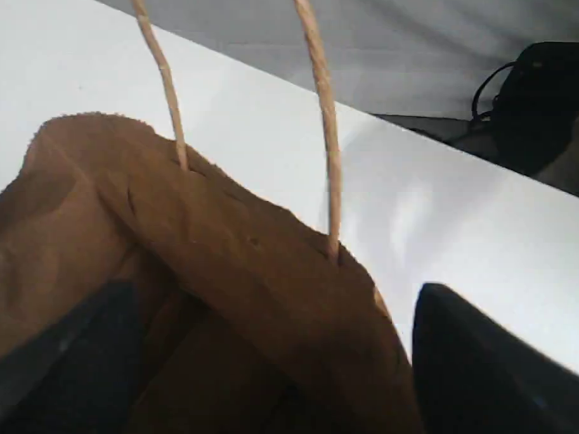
Input: The point at (403, 180) from the point at (110, 296), distance?
(A) 18.3 centimetres (B) 79.8 centimetres (C) 38.2 centimetres
Output: C
Input: For the point at (403, 180) and the point at (110, 296), which is farther from the camera?
(A) the point at (403, 180) (B) the point at (110, 296)
Output: A
Input: closer one? the point at (295, 175) / the point at (51, 23)
(A) the point at (51, 23) (B) the point at (295, 175)
Output: B
Input: For this photo, is the point at (16, 136) or the point at (568, 272) closer to the camera?
(A) the point at (568, 272) (B) the point at (16, 136)
Output: A
